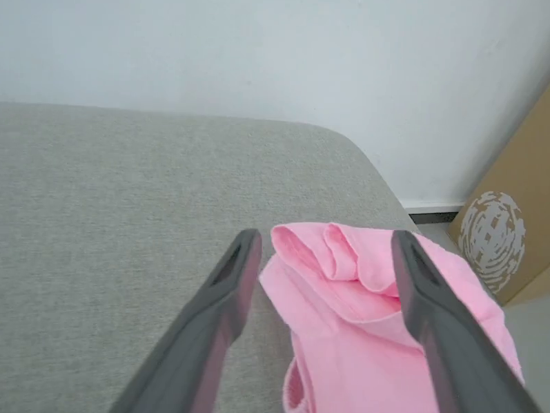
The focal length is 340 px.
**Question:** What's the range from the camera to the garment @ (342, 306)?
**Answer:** 0.183 m

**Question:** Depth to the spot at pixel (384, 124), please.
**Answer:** 0.650 m

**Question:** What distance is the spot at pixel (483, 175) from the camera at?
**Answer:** 0.822 m

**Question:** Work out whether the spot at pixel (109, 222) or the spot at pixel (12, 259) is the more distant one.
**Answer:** the spot at pixel (109, 222)

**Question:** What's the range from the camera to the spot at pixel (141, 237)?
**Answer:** 0.256 m

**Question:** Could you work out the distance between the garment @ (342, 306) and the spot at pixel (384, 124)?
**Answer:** 0.544 m

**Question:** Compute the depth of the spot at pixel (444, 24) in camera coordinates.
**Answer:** 0.522 m

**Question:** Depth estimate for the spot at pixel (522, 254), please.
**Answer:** 0.660 m

